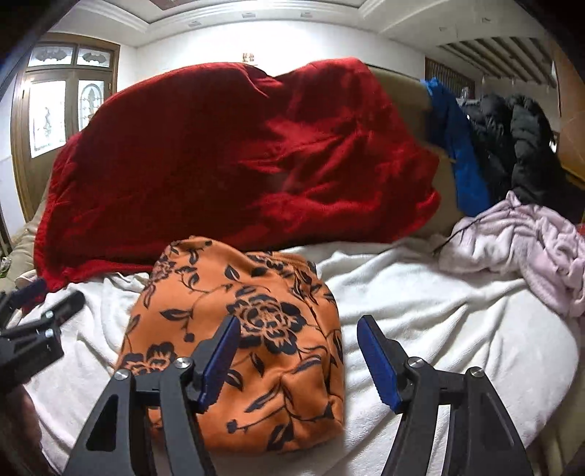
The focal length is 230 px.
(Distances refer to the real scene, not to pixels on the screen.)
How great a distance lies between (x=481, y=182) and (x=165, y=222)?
0.770 metres

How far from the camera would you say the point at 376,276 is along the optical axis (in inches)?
13.81

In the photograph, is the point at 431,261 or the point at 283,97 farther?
the point at 283,97

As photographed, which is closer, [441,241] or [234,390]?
[234,390]

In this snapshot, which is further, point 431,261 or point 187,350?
point 431,261

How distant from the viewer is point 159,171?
0.383 meters

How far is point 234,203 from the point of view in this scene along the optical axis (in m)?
0.404

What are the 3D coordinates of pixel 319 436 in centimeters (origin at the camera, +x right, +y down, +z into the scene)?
(1.7, 13.6, 13.0)

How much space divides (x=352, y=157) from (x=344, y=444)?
456mm

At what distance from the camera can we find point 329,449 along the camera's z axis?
0.150 meters

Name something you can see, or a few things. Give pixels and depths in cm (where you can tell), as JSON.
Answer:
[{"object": "white towel", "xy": [420, 304], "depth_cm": 28.8}, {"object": "big red blanket", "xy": [238, 157], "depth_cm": 41.9}, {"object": "blue cloth", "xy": [456, 154], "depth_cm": 45.1}, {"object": "pale pink garment", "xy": [523, 245]}]

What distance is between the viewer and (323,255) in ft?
1.258

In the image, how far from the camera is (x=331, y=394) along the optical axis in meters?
0.164

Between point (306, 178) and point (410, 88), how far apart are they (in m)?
0.451

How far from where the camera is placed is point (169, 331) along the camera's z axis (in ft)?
0.606

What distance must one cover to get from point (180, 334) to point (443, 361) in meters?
0.295

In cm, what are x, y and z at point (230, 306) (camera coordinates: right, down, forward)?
(-6.4, 4.9, 21.2)

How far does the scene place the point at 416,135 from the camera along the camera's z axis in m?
0.495
